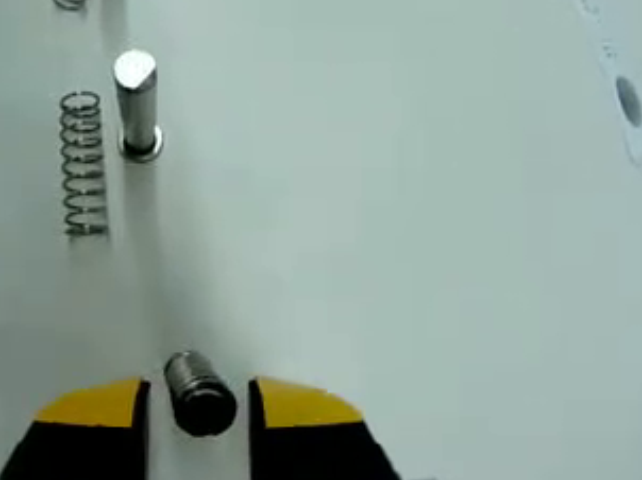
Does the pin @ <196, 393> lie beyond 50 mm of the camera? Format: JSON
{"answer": true}
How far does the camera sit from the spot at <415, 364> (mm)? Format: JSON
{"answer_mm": 185}
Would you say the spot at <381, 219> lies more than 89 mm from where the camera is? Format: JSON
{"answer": true}
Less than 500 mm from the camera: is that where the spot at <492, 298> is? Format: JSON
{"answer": true}
